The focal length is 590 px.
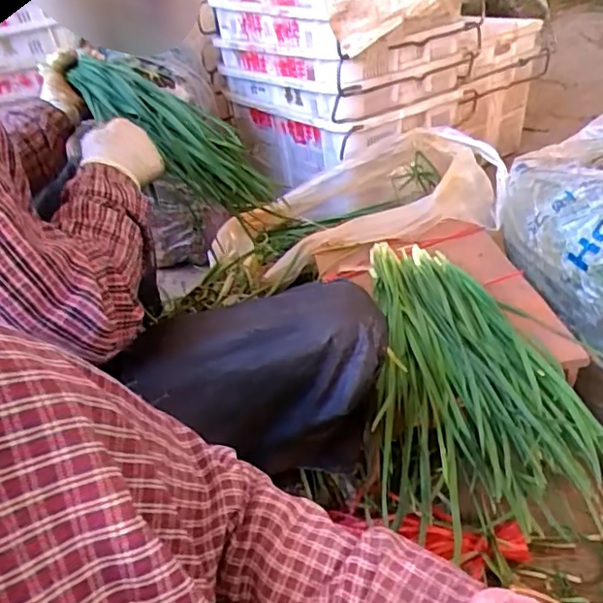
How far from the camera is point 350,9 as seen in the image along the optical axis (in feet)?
3.805

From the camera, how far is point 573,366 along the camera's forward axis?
81.8 centimetres

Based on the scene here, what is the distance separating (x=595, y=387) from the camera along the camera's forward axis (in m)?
0.886

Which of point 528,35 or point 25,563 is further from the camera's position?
point 528,35

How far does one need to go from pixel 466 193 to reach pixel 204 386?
0.706 metres

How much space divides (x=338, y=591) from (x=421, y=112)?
4.147 feet

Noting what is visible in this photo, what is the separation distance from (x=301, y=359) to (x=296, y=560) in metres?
0.255

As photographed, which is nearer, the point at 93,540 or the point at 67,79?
the point at 93,540

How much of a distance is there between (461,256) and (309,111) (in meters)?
0.608

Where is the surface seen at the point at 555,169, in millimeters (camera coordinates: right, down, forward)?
(442, -230, 1026)

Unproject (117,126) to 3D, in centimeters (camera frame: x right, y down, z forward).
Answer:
(-21.7, -20.6, 69.7)

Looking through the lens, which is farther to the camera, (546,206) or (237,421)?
(546,206)

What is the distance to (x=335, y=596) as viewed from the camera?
37.6cm

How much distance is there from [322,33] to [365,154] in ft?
0.873

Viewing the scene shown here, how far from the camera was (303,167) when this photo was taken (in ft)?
5.090

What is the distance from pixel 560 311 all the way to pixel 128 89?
29.17 inches

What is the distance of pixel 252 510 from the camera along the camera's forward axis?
0.410 m

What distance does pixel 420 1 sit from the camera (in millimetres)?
1121

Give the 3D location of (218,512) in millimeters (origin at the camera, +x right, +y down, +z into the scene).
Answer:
(-53, 135, 378)

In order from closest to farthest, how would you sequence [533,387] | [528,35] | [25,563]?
1. [25,563]
2. [533,387]
3. [528,35]

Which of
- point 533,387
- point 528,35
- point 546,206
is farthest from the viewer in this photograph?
point 528,35

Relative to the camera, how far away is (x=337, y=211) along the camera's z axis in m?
1.423

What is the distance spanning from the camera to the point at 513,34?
157.6 centimetres
